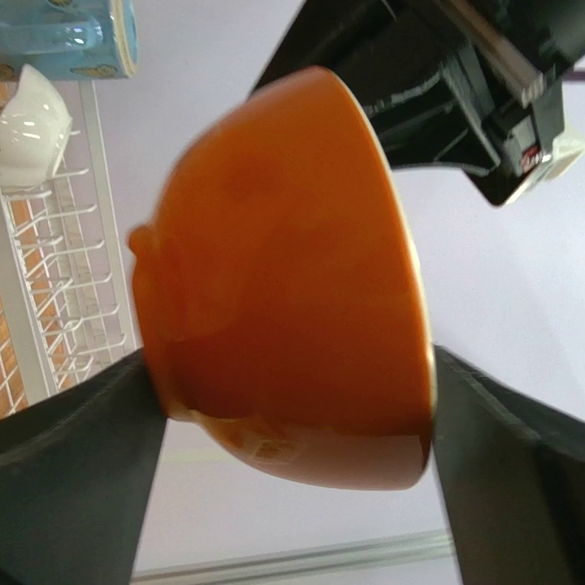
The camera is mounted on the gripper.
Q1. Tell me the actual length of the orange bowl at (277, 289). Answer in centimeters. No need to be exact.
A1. It's about 9 centimeters long.

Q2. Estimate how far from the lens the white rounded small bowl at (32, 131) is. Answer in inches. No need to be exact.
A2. 15 inches, roughly.

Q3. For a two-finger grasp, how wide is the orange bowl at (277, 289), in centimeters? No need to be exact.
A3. Roughly 6 centimeters.

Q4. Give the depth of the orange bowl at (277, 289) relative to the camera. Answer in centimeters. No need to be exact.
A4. 10 centimeters from the camera.

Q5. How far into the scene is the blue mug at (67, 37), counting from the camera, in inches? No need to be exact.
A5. Somewhere near 15 inches.

